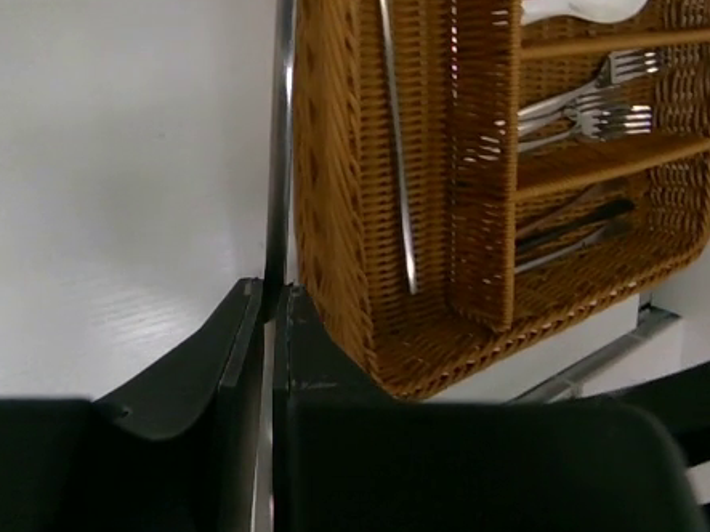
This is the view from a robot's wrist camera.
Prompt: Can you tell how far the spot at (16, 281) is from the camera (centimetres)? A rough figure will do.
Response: The depth is 27 centimetres.

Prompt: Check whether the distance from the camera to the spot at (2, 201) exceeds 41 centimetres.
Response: No.

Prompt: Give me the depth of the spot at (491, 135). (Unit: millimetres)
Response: The depth is 381 millimetres.

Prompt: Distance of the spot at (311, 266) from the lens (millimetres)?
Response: 360 millimetres from the camera.

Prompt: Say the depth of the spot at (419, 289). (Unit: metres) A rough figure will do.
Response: About 0.43 metres.

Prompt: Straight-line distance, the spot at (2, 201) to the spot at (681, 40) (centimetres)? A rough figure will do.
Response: Approximately 46 centimetres.

